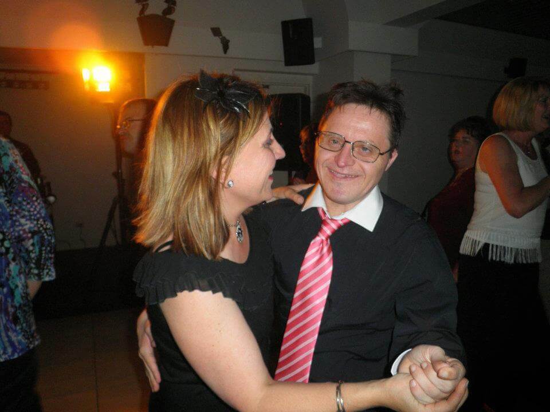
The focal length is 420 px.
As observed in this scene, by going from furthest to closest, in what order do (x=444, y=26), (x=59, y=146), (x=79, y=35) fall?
(x=59, y=146) > (x=444, y=26) > (x=79, y=35)

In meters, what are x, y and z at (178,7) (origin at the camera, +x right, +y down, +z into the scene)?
(-1.13, -2.32, 4.88)

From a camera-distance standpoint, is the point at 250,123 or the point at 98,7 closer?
the point at 250,123

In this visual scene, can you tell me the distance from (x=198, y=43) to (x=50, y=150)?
155 inches

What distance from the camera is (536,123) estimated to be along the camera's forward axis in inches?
91.0

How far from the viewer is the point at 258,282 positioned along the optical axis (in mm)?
1339

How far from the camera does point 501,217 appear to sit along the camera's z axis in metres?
2.38

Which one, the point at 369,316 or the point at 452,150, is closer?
the point at 369,316

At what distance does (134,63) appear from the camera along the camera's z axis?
16.9ft

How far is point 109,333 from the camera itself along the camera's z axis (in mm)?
3988

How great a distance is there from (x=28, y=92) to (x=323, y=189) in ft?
23.8

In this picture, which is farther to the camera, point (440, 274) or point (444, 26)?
point (444, 26)

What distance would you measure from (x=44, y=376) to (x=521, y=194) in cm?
353

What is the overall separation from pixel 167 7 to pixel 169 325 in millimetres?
4416

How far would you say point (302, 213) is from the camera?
66.4 inches

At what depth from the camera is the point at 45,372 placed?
129 inches

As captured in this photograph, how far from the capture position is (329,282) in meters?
1.43

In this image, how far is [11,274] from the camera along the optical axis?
1350mm

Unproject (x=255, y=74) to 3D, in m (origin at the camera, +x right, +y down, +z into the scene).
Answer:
(-0.25, -1.71, 5.44)

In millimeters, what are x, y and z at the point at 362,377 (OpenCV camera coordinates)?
(301, 588, 1430)

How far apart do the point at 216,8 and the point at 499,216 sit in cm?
409

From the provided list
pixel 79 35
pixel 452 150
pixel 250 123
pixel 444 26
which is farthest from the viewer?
pixel 444 26

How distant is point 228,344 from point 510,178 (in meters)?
1.94
